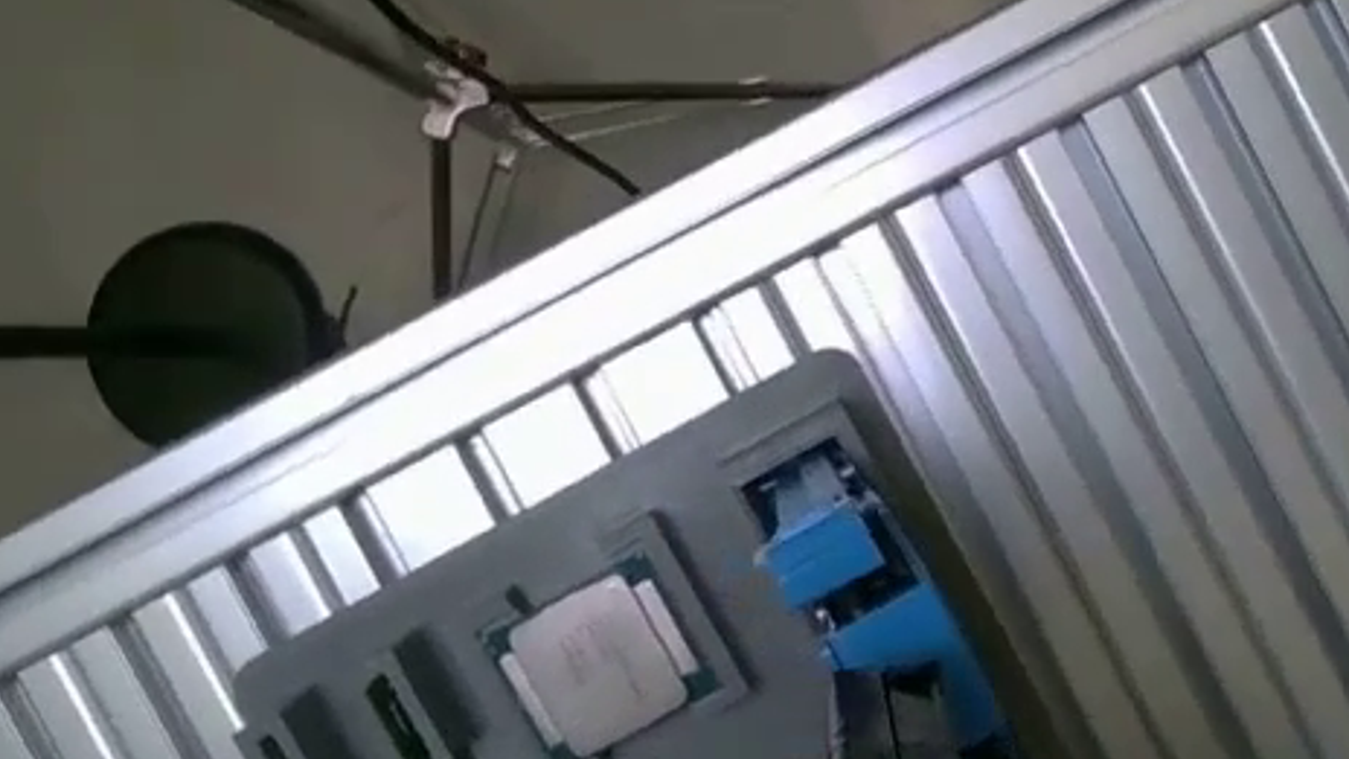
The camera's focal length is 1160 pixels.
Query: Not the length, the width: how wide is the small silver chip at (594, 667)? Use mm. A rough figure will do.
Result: 47 millimetres
